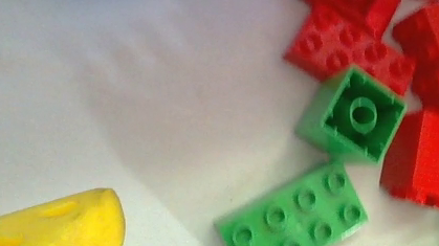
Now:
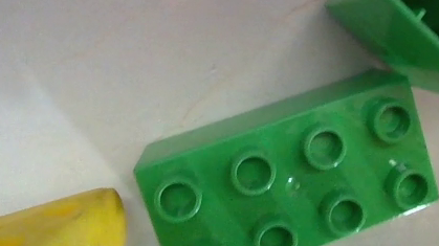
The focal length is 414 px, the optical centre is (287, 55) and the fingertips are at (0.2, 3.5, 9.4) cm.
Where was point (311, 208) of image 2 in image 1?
[306, 233]
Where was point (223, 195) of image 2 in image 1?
[264, 231]
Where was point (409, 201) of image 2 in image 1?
[352, 220]
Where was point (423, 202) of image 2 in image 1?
[359, 219]
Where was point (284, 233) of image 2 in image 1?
out of view
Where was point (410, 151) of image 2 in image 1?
[348, 195]
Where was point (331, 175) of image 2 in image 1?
[313, 213]
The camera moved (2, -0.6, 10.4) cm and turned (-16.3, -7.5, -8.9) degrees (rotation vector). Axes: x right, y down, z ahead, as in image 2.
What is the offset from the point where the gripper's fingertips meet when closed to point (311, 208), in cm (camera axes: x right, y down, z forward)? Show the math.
In image 1: (306, 233)
Lens distortion: small
Corrected for the turn = (306, 233) rotated by (16.3, 7.5, 8.9) degrees = (340, 112)
Shift in y = 112 - 208 = -96 px
Pixels from centre = 112 - 55 = 57 px
Depth = (focal length * move down - pixels from centre * move ahead) / shift = (414 * (-0.6) - 57 * 10.4) / (-96) = (-248.4 - 592.8) / (-96) = -841.2 / (-96) = 8.8 cm
Right of the camera = (x - centre x) * depth / focal length = (311 - 287) * 8.8 / 414 = 0.5 cm
Down from the camera = (y - centre y) * depth / focal length = (208 - 55) * 8.8 / 414 = 3.3 cm
From the fingertips = (right, down, depth) - fingertips = (0.5, 3.3, 8.8) - (0.2, 3.5, 9.4) = (0.3, -0.2, -0.6) cm
Between the fingers? yes
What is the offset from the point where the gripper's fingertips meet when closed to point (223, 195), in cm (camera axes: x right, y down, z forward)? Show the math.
In image 1: (264, 231)
Lens distortion: small
Corrected for the turn = (264, 231) rotated by (16.3, 7.5, 8.9) degrees = (302, 103)
Shift in y = 103 - 195 = -92 px
Pixels from centre = 103 - 55 = 48 px
Depth = (focal length * move down - pixels from centre * move ahead) / shift = (414 * (-0.6) - 48 * 10.4) / (-92) = (-248.4 - 499.2) / (-92) = -747.6 / (-92) = 8.1 cm
Right of the camera = (x - centre x) * depth / focal length = (223 - 287) * 8.1 / 414 = -1.3 cm
Down from the camera = (y - centre y) * depth / focal length = (195 - 55) * 8.1 / 414 = 2.7 cm
From the fingertips = (right, down, depth) - fingertips = (-1.3, 2.7, 8.1) - (0.2, 3.5, 9.4) = (-1.5, -0.8, -1.3) cm
Between the fingers? maybe
